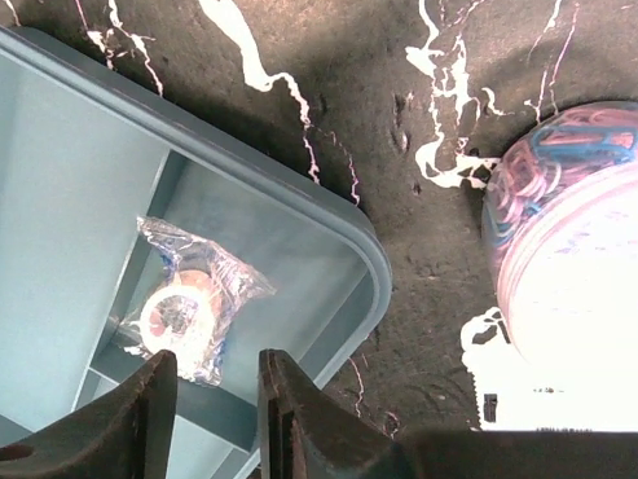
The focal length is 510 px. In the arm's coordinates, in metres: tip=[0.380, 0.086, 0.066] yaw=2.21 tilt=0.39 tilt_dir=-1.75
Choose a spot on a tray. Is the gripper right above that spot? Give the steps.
Tray: pixel (38, 206)
Spot straight below the gripper: (240, 305)
Gap right in the picture ~ -0.085 m
Gap up in the picture ~ 0.018 m
Picture right, in the arm's axes = (cos(yaw), sin(yaw)) = (cos(2.21), sin(2.21)) = (-0.597, 0.803)
Picture up, in the arm's axes = (-sin(yaw), cos(yaw)) = (-0.803, -0.597)
Move = gap right * picture right + gap up * picture up = -0.085 * (-0.597, 0.803) + 0.018 * (-0.803, -0.597) = (0.036, -0.079) m
New position = tip + move = (0.380, 0.086) + (0.036, -0.079) = (0.416, 0.007) m
Length of the move = sqrt(0.036**2 + (-0.079)**2) = 0.087 m
Lined up (within 0.02 m)? 0.087 >= 0.02, so no
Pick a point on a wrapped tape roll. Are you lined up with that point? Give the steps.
Wrapped tape roll: pixel (181, 311)
Spot straight below the gripper: (240, 305)
Gap right in the picture ~ -0.022 m
Gap up in the picture ~ -0.007 m
Picture right, in the arm's axes = (cos(yaw), sin(yaw)) = (cos(2.21), sin(2.21)) = (-0.597, 0.803)
Picture up, in the arm's axes = (-sin(yaw), cos(yaw)) = (-0.803, -0.597)
Move = gap right * picture right + gap up * picture up = -0.022 * (-0.597, 0.803) + (-0.007) * (-0.803, -0.597) = (0.019, -0.013) m
New position = tip + move = (0.380, 0.086) + (0.019, -0.013) = (0.399, 0.073) m
Length of the move = sqrt(0.019**2 + (-0.013)**2) = 0.023 m
Lined up (within 0.02 m)? 0.023 >= 0.02, so no
